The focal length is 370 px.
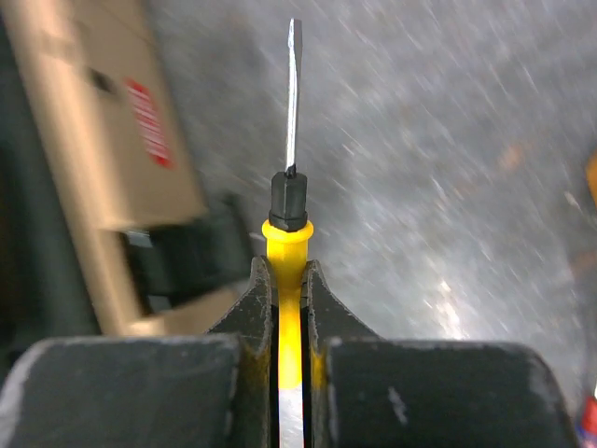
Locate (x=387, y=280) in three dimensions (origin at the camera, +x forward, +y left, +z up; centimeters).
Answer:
(32.5, -8.1, -4.9)

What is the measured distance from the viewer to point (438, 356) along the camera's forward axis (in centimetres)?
3.3

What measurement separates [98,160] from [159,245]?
0.06 meters

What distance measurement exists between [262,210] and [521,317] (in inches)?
9.57

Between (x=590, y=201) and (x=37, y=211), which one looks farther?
(x=590, y=201)

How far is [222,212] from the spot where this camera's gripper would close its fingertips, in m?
0.07

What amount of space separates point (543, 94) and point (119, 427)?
1.211 ft

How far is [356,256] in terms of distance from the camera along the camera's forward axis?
33.1 centimetres

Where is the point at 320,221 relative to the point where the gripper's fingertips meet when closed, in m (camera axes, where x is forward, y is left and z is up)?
(0.190, -0.024, 0.021)

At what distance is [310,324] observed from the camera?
8.6 centimetres

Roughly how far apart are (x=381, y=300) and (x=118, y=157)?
23.9 cm

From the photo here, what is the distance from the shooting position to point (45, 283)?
24.3 centimetres

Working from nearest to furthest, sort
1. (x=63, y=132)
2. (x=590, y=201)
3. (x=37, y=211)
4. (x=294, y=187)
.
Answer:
(x=294, y=187) → (x=63, y=132) → (x=37, y=211) → (x=590, y=201)

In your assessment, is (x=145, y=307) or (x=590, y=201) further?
(x=590, y=201)

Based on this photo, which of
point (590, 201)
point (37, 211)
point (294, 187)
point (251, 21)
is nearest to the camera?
point (294, 187)

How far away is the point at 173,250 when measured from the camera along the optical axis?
215 mm

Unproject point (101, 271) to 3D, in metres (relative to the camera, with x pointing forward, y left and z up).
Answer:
(0.185, 0.100, -0.023)

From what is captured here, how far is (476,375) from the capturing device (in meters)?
0.03

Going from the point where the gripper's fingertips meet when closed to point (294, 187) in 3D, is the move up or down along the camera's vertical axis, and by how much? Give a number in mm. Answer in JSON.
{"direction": "up", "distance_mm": 31}

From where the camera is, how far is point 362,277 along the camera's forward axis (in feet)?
1.08

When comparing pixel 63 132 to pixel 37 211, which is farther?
pixel 37 211

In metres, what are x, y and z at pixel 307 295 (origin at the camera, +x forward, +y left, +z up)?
(0.106, -0.003, -0.020)

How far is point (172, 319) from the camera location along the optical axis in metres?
0.19

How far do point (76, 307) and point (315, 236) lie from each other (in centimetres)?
20.6

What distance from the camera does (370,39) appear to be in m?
0.33

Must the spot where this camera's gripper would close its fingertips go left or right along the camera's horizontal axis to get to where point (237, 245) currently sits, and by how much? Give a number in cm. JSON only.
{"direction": "left", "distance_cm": 3.0}

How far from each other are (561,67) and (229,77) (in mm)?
291
